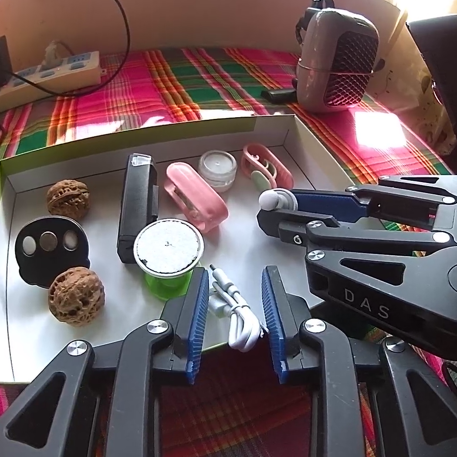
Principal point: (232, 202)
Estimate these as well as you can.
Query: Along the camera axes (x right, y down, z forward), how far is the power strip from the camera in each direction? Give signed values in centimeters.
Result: (-19.0, -16.3, 25.7)
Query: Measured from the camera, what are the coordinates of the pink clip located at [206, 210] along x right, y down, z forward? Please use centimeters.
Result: (-1.6, 0.2, 15.5)
